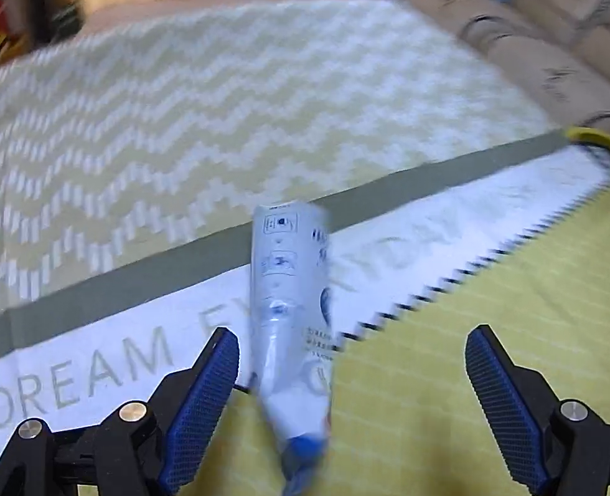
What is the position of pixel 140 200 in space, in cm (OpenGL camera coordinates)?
(-8.6, 2.4, -18.6)

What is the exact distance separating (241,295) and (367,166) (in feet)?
0.355

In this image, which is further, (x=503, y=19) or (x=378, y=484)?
(x=503, y=19)

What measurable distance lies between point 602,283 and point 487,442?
0.136 metres

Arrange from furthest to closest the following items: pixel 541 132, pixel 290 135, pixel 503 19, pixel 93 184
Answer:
1. pixel 503 19
2. pixel 541 132
3. pixel 290 135
4. pixel 93 184

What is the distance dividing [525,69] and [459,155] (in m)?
1.251

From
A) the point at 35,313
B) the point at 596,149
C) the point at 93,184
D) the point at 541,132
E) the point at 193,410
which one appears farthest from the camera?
the point at 596,149

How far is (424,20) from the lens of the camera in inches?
14.04

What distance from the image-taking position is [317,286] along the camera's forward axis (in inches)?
5.56

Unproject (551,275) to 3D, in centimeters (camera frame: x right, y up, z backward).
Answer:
(13.8, -1.6, -18.3)

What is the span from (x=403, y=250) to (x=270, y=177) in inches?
3.14

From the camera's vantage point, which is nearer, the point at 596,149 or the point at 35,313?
the point at 35,313

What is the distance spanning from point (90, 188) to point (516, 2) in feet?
7.625

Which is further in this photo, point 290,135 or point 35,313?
point 290,135

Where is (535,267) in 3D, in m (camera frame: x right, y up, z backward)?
(0.127, -0.012, -0.185)

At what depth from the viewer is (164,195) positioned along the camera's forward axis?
0.189 meters

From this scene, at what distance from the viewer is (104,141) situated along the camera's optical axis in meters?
0.211

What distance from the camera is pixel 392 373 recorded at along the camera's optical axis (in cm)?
14.5

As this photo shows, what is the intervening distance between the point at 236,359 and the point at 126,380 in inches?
2.21

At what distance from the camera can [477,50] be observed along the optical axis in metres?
1.313

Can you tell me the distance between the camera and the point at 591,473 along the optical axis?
0.043 m

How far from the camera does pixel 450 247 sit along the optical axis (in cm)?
18.8

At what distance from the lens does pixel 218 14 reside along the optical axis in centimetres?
28.9
